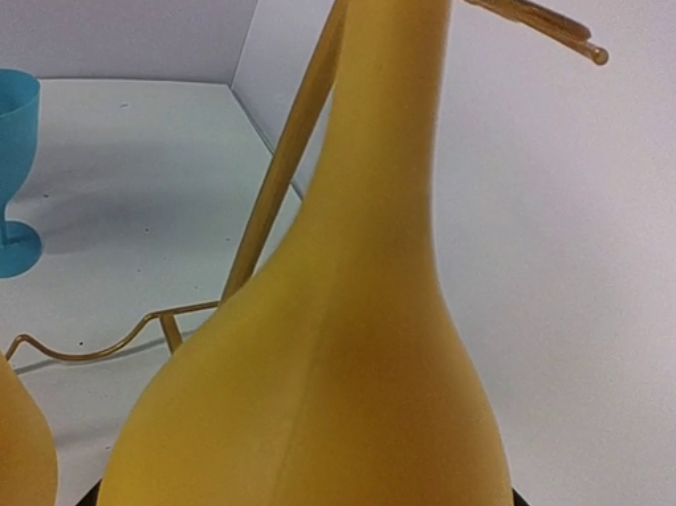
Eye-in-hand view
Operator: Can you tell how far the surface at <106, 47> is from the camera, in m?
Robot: The depth is 0.594 meters.
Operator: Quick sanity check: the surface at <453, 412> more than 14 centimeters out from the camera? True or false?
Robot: False
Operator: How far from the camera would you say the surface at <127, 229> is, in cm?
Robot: Roughly 43.3 centimeters.
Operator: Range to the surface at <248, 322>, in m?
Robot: About 0.062 meters.
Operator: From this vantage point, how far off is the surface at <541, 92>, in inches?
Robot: Looks like 13.1 inches.
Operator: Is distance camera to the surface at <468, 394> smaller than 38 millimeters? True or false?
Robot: False
